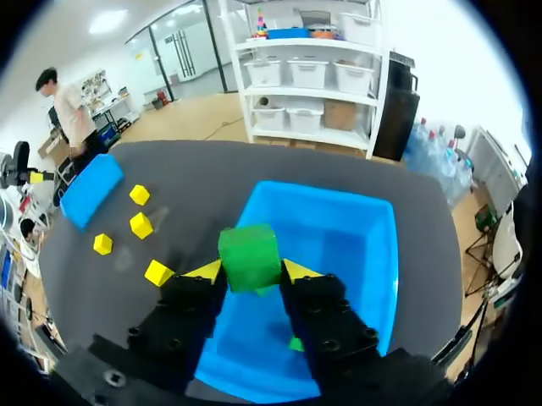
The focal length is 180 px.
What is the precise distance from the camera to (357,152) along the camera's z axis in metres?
1.394

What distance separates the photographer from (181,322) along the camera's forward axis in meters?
0.060

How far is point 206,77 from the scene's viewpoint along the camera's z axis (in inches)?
111.64

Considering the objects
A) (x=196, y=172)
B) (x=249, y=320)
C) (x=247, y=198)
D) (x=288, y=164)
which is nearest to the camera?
(x=249, y=320)

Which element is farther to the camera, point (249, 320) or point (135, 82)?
point (135, 82)

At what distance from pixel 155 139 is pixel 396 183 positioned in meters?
2.749

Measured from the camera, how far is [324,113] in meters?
1.333

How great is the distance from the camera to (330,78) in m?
1.099

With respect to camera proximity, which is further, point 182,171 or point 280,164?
point 182,171

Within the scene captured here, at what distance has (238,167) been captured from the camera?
357 mm

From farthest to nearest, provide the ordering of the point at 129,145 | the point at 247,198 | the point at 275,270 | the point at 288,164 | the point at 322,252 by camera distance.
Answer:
the point at 129,145 → the point at 288,164 → the point at 247,198 → the point at 322,252 → the point at 275,270

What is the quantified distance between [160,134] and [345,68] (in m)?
2.478

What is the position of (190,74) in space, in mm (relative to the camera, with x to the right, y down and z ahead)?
(-1414, -2528, 2813)

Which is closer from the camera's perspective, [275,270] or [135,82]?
[275,270]

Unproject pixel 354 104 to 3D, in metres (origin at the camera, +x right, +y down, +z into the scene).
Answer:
(0.760, -0.753, 1.158)

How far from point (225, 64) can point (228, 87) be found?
47.8 cm

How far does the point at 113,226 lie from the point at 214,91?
3.527m

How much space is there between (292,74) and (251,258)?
1.383 m

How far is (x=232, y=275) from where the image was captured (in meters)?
0.113

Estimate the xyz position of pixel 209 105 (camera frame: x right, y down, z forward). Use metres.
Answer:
(-0.854, -1.559, 2.653)

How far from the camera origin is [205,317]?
0.069 meters

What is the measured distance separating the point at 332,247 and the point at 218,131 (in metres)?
2.005

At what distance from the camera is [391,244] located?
14.2 centimetres
